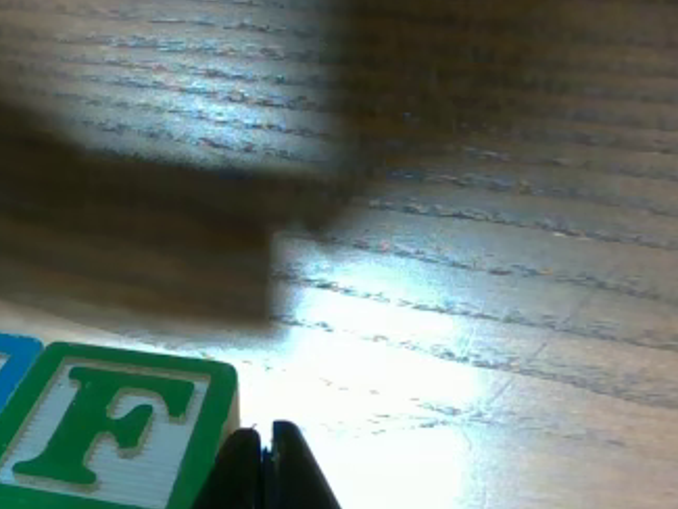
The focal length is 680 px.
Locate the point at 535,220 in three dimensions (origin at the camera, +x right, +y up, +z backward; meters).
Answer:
(0.031, 0.006, -0.112)

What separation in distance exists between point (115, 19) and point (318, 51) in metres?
0.033

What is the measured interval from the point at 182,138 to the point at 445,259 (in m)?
0.049

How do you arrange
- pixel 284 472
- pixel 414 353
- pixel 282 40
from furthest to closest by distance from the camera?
1. pixel 414 353
2. pixel 282 40
3. pixel 284 472

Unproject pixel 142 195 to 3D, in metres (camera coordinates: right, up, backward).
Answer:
(-0.035, 0.011, -0.117)

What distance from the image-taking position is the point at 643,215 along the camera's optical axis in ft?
0.363

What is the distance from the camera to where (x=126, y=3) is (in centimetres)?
10.2

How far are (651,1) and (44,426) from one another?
103mm

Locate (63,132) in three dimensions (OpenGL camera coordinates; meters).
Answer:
(-0.048, 0.021, -0.113)

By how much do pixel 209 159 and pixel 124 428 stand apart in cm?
4.6

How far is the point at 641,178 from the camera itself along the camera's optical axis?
0.108m

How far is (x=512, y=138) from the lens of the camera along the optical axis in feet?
0.351

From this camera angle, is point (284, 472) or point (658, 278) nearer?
point (284, 472)

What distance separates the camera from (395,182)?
11.2 centimetres

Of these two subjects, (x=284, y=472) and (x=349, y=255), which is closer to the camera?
(x=284, y=472)

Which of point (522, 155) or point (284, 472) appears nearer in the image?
point (284, 472)

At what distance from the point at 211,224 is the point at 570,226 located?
0.193 feet

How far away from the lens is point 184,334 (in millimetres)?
129

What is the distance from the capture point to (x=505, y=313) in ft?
0.394

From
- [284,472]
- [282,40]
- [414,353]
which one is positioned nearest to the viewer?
[284,472]

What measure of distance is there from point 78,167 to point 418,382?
73 millimetres

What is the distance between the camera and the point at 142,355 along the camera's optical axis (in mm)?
105

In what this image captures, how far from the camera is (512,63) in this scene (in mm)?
102
